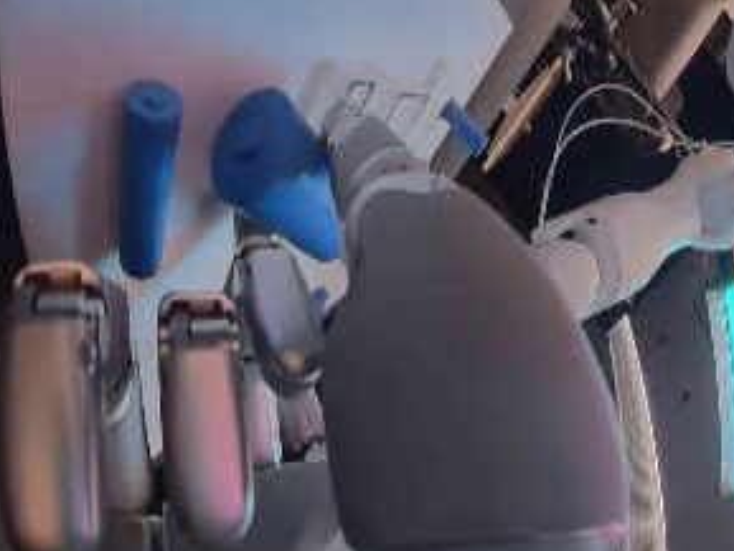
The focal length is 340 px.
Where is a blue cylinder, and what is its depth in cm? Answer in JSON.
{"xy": [153, 107], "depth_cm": 7.0}
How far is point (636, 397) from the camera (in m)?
2.138
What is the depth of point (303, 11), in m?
0.101
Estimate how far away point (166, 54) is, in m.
0.075
